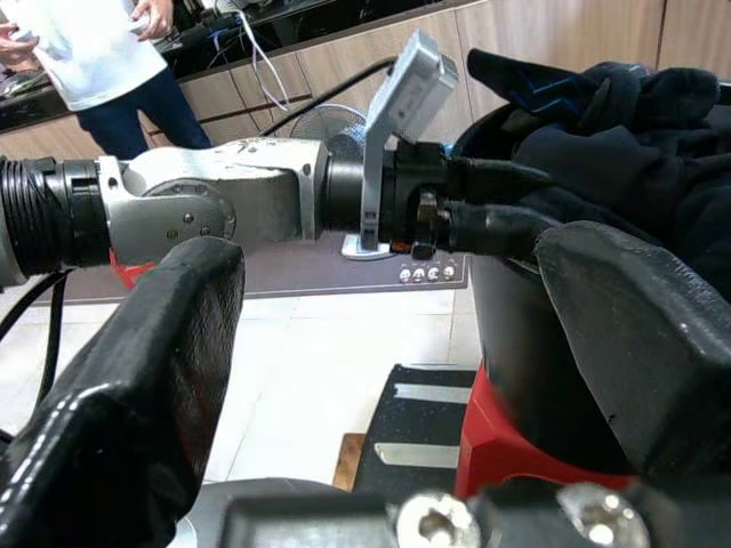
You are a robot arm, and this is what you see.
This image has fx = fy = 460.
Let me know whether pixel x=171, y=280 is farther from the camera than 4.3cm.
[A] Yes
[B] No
A
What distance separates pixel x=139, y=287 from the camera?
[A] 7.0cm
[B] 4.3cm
A
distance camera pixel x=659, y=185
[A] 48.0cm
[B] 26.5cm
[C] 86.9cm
B
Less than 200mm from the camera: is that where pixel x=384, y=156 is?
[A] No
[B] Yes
A
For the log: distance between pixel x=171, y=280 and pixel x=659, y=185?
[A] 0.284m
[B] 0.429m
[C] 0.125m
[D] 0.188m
A
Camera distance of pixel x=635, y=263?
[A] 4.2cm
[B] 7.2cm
B
